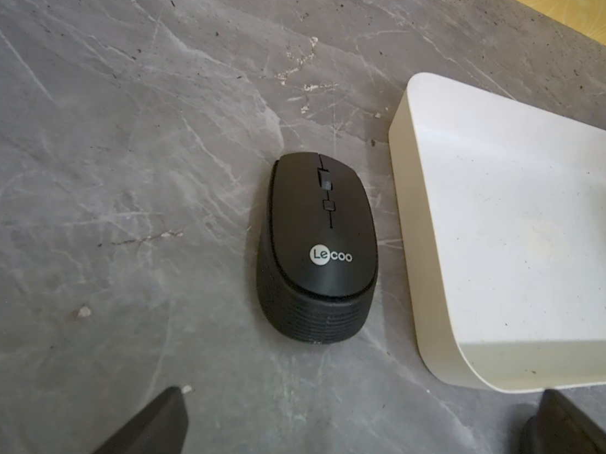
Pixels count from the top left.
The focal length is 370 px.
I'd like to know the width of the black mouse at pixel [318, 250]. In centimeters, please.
Roughly 5.7 cm
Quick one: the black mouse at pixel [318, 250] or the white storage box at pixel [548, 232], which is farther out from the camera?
The white storage box
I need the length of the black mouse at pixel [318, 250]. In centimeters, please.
Roughly 9.5 cm
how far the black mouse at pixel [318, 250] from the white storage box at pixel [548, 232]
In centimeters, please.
Roughly 21.1 cm
